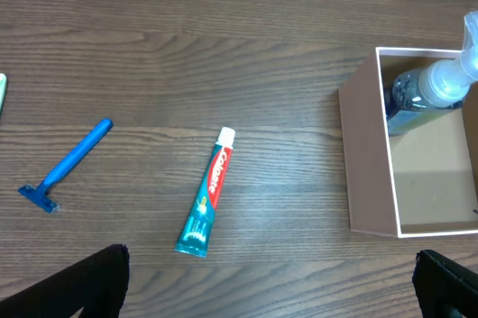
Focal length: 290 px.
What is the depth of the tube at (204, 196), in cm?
32.0
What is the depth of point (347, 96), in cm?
35.8
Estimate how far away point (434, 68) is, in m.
0.265
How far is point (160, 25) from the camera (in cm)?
37.1
